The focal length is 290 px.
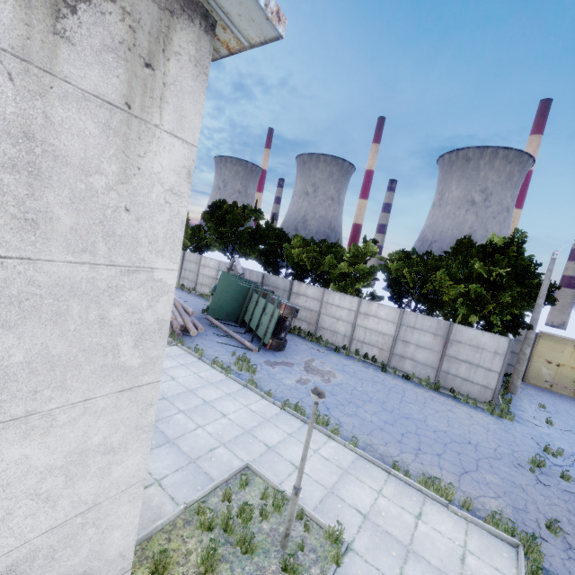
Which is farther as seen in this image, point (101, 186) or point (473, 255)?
point (473, 255)

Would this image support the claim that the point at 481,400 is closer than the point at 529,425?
No

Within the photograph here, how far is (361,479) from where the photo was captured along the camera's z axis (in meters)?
8.05

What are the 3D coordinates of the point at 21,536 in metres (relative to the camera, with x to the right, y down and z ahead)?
(-2.47, 2.31, 2.67)

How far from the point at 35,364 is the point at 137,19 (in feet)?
10.1

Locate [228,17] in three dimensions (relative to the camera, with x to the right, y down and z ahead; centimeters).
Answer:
(-60, -276, 294)

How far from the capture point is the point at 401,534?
21.7 feet

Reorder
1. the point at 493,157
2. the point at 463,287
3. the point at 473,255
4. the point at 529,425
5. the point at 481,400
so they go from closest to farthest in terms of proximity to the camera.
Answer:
the point at 529,425 → the point at 481,400 → the point at 463,287 → the point at 473,255 → the point at 493,157

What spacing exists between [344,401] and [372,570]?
686 cm

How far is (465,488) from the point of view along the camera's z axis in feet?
28.1

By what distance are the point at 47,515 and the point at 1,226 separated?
2771 millimetres

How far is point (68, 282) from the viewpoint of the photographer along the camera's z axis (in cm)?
250

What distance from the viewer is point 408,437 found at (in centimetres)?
1060

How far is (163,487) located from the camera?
6.56 meters

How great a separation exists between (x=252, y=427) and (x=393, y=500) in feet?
14.6

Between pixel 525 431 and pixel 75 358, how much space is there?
1746 centimetres

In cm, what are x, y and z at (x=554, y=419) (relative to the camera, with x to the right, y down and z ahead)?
(1415, 697, 1522)

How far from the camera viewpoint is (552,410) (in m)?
16.5

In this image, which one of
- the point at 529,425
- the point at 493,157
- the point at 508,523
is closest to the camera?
the point at 508,523

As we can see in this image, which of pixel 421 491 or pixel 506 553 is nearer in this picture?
pixel 506 553

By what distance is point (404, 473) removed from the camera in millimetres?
8453

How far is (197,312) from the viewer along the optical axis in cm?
2183

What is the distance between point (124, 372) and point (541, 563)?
9608 mm
